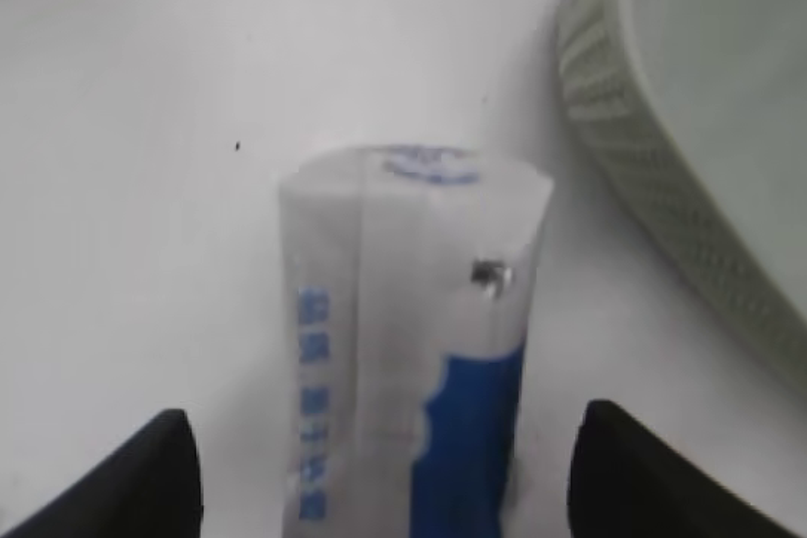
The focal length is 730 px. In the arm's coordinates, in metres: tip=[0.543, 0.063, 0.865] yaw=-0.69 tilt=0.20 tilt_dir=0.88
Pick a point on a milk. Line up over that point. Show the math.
Milk: at (403, 382)
Spot straight below the gripper: (390, 464)
Gap right in the picture ≈ 0.001 m
Gap up in the picture ≈ 0.018 m
Picture right, in the arm's axes = (cos(yaw), sin(yaw)) = (cos(-0.69), sin(-0.69)) = (0.771, -0.637)
Picture up, in the arm's axes = (-sin(yaw), cos(yaw)) = (0.637, 0.771)
Move = gap right * picture right + gap up * picture up = 0.001 * (0.771, -0.637) + 0.018 * (0.637, 0.771) = (0.012, 0.013) m
New position = tip + move = (0.543, 0.063) + (0.012, 0.013) = (0.555, 0.076) m
Distance to move = sqrt(0.012^2 + 0.013^2) = 0.018 m
Lined up to begin with (within 0.02 m)? 0.018 < 0.02, so yes
